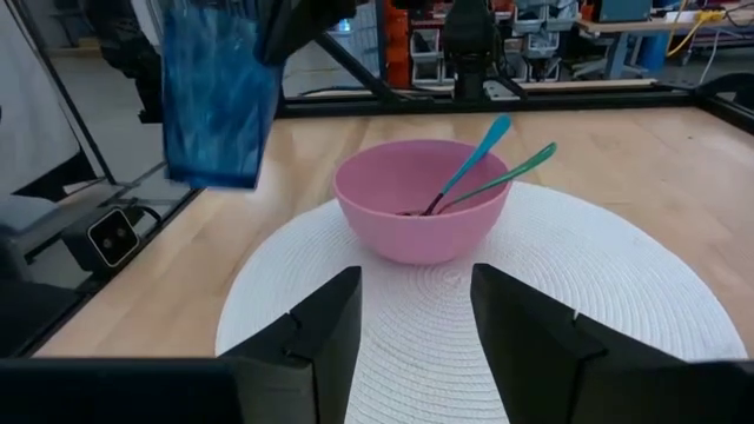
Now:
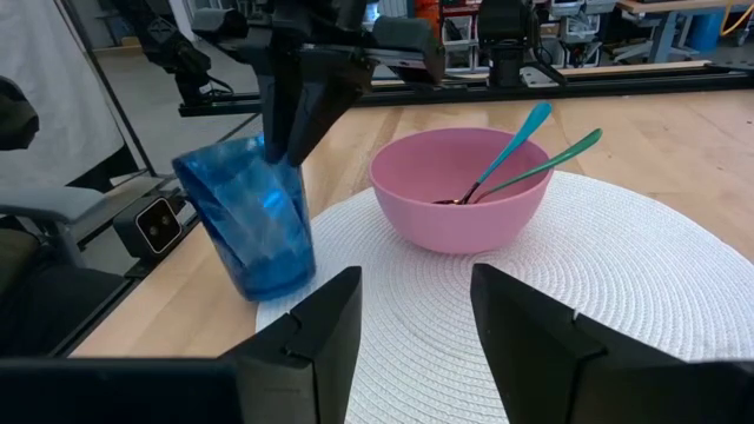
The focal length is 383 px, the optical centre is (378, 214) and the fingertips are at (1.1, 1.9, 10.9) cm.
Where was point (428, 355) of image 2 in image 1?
[391, 365]
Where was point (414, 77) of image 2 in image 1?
[381, 87]
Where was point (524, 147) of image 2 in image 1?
[486, 159]
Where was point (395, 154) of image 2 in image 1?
[360, 165]
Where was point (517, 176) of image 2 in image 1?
[479, 187]
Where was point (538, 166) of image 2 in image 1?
[499, 177]
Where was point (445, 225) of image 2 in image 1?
[409, 236]
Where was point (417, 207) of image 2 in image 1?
[381, 219]
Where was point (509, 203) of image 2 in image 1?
[471, 213]
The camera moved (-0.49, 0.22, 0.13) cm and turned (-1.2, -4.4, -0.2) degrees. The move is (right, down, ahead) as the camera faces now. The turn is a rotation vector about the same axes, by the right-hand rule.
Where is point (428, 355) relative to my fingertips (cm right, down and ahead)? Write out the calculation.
Same point in image 1: (391, 365)
Lens distortion: small
With the camera's turn undone = (391, 365) rotated by (1.2, 4.4, 0.2) degrees = (420, 357)
Disparity in x = 420 - 428 = -8 px, too small to triangulate
Depth by eye ~ 24.7 cm
Right of the camera = (x - centre x) * depth / focal length = (428 - 378) * 24.7 / 383 = 3.2 cm
Down from the camera = (y - centre y) * depth / focal length = (355 - 214) * 24.7 / 383 = 9.1 cm
From the fingertips = (right, down, depth) - fingertips = (3.2, 9.1, 24.7) - (1.1, 1.9, 10.9) = (2.1, 7.2, 13.8) cm
Between the fingers? no
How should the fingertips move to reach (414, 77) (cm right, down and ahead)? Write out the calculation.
Same point in image 1: (381, 87)
Lens distortion: small
With the camera's turn undone = (381, 87) rotated by (1.2, 4.4, 0.2) degrees = (411, 78)
Disparity in x = 411 - 414 = -3 px, too small to triangulate
Depth by eye ~ 26.4 cm
Right of the camera = (x - centre x) * depth / focal length = (414 - 378) * 26.4 / 383 = 2.5 cm
Down from the camera = (y - centre y) * depth / focal length = (77 - 214) * 26.4 / 383 = -9.4 cm
From the fingertips = (right, down, depth) - fingertips = (2.5, -9.4, 26.4) - (1.1, 1.9, 10.9) = (1.4, -11.3, 15.5) cm
Between the fingers? no
